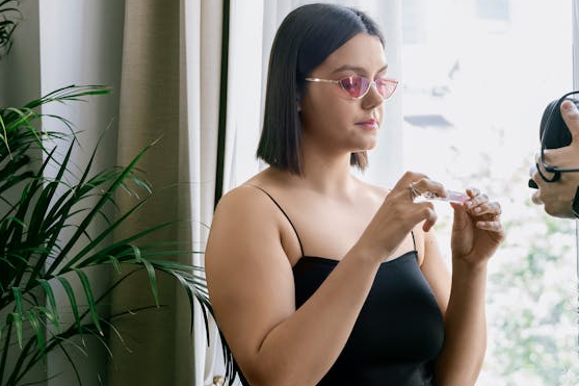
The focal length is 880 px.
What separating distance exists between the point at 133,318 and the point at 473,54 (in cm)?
102

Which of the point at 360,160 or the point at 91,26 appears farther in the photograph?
the point at 91,26

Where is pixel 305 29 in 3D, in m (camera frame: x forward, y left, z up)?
(1.43, -0.03, 0.27)

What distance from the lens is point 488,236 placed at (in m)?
1.43

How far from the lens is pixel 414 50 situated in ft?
7.04

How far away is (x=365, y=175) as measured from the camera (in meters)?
1.93

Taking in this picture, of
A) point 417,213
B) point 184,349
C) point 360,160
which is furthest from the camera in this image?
point 184,349

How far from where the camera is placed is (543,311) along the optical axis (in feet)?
6.91

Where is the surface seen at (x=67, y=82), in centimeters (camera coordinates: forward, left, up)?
(192, 49, 24)

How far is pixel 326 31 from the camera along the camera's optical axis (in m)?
1.42

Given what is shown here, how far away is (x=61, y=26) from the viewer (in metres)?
1.91

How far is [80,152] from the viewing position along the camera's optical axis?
6.42 ft

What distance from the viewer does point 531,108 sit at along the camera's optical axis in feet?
6.88

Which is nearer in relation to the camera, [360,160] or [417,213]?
[417,213]

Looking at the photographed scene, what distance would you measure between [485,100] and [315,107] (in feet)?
2.73

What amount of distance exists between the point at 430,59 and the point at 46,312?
1147 millimetres

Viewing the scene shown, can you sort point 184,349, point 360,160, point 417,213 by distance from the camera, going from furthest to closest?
point 184,349 > point 360,160 > point 417,213

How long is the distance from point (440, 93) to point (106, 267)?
906 millimetres

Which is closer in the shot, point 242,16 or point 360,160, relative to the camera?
point 360,160

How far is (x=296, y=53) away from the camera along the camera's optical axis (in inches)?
56.0

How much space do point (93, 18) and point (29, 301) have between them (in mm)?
654

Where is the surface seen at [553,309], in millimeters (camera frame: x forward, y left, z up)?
(2097, -619, -272)

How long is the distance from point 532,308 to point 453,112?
1.65 feet
